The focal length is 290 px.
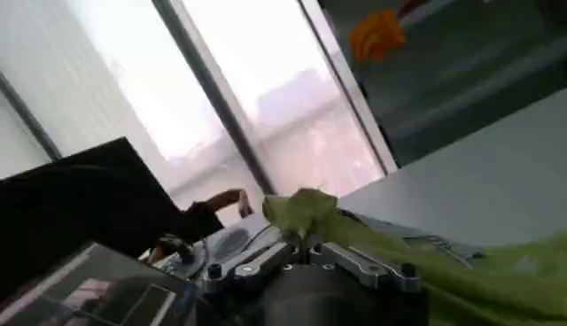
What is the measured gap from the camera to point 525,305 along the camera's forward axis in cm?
21.6

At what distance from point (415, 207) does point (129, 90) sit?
1.912 meters

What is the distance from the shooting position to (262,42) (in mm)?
1661

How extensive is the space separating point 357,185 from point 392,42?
95.1 cm

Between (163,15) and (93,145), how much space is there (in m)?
1.003

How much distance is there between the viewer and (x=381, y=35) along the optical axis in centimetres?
104.5

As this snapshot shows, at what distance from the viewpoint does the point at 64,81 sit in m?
1.880

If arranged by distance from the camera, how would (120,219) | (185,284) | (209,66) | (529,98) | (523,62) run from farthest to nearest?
(209,66), (529,98), (523,62), (120,219), (185,284)

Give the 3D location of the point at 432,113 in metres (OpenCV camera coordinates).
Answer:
(0.561, -0.200, 1.101)

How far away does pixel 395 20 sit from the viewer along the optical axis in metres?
1.047

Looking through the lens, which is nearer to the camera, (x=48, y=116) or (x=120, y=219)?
(x=120, y=219)

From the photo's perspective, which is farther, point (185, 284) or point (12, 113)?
point (12, 113)

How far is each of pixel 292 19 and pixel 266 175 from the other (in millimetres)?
925

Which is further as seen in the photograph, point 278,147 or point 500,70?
point 278,147

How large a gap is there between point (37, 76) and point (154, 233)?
5.856 feet

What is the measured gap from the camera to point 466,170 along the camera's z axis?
19.35 inches

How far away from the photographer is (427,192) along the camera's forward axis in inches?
19.41

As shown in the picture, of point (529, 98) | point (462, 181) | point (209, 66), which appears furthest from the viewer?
point (209, 66)

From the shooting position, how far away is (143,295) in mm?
508

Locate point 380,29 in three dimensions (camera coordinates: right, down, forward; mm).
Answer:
(345, -492, 1044)

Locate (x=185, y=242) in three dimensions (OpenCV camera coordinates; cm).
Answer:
(-27.7, 21.2, 81.8)

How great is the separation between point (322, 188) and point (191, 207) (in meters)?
0.813

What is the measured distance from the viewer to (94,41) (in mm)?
1785
